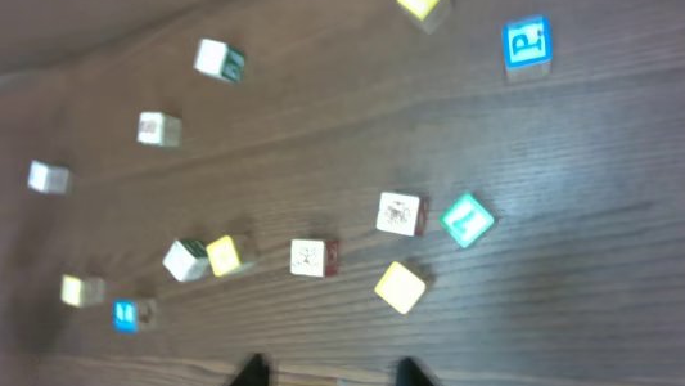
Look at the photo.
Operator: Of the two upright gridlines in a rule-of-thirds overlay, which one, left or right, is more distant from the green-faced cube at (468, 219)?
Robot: left
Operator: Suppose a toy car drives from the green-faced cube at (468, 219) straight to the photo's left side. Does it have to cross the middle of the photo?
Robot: yes
